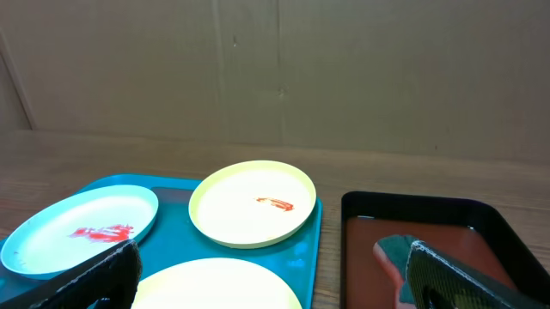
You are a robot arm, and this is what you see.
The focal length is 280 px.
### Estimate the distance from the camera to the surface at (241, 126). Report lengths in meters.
Depth: 0.679m.

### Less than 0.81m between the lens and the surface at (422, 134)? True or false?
true

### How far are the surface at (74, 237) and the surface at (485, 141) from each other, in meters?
approx 0.724m

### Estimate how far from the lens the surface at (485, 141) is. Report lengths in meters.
0.541m.

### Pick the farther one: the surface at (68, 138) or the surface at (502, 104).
Probably the surface at (68, 138).

